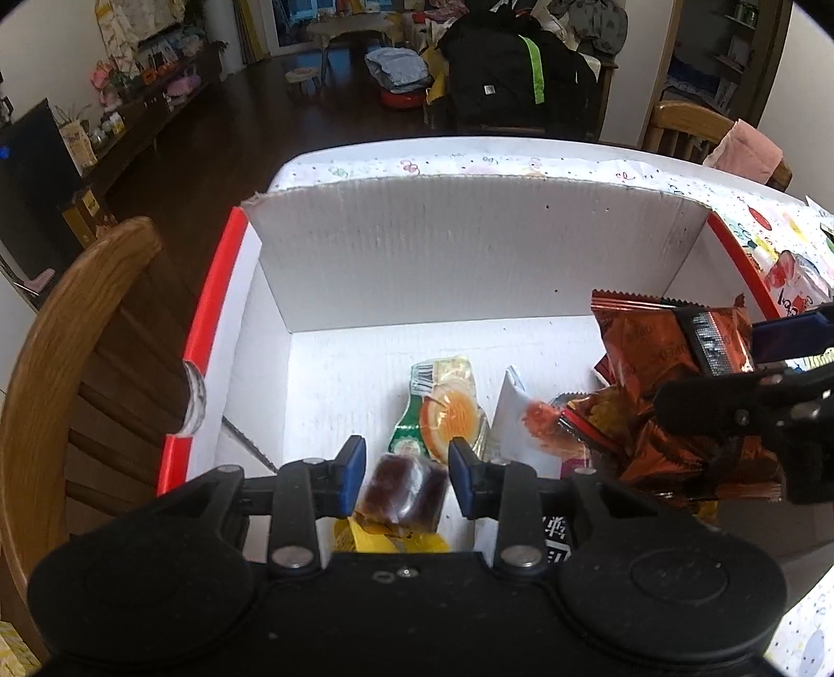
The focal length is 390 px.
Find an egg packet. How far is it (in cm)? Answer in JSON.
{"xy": [444, 410], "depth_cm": 18.6}
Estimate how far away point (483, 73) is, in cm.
132.1
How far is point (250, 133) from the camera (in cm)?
198.8
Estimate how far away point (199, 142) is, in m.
2.006
